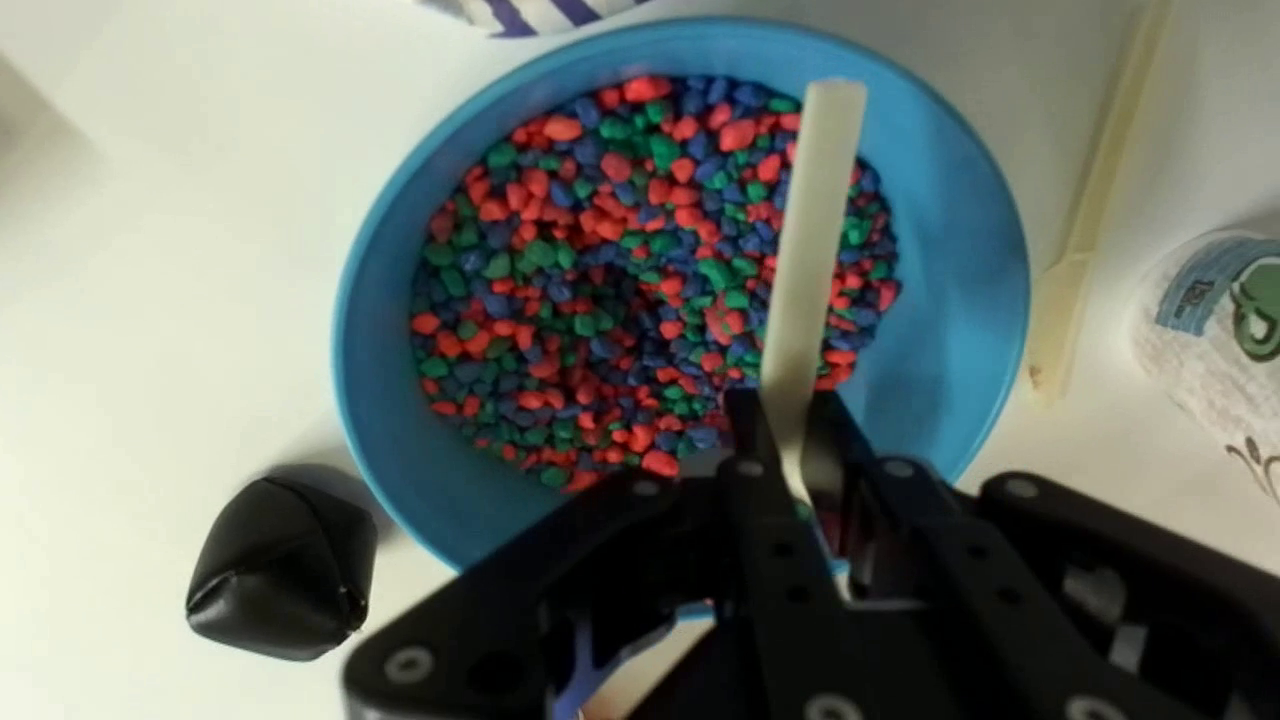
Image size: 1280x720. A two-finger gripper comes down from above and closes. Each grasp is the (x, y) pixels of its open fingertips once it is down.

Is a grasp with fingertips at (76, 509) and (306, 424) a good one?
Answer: No

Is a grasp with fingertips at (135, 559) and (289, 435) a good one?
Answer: No

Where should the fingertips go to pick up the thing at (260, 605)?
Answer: [[178, 523], [405, 577]]

